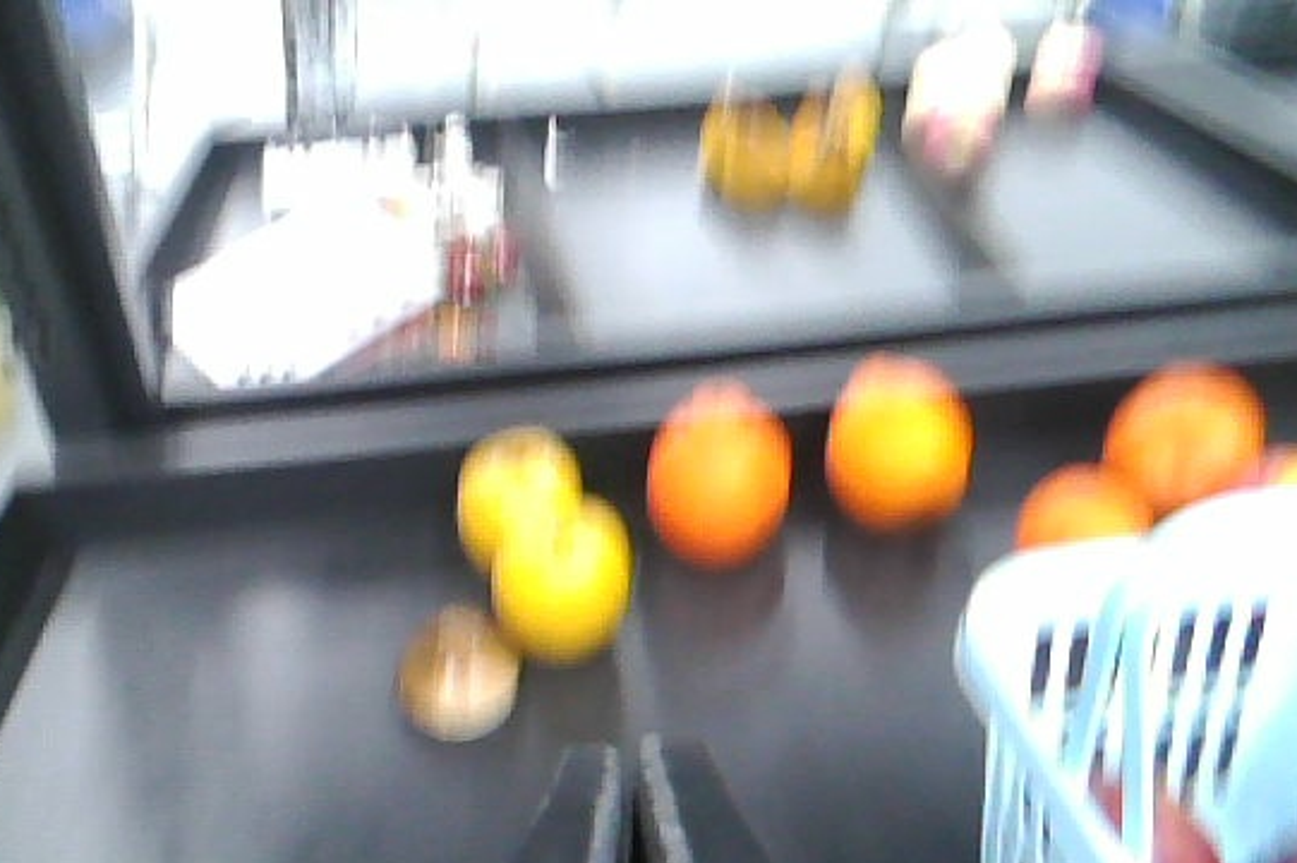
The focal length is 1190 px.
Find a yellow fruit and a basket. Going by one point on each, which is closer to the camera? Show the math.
Yellow fruit: at (562, 581), depth ≈ 66.1 cm
Basket: at (1233, 658), depth ≈ 52.8 cm
Depths: 52.8 < 66.1
Answer: basket
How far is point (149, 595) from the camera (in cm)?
75.3
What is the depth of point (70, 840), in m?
0.585
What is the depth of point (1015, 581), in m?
0.484
